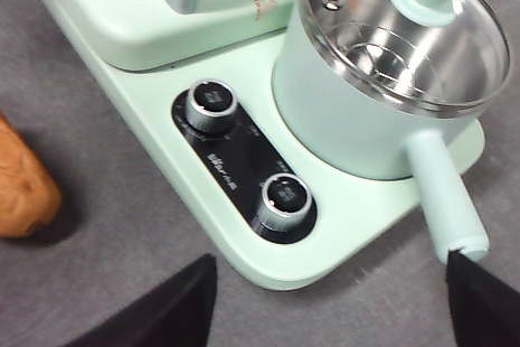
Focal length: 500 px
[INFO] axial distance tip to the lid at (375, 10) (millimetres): 296
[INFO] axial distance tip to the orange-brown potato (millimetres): 165
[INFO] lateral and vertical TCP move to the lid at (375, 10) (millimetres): 34 to the right, 30 up
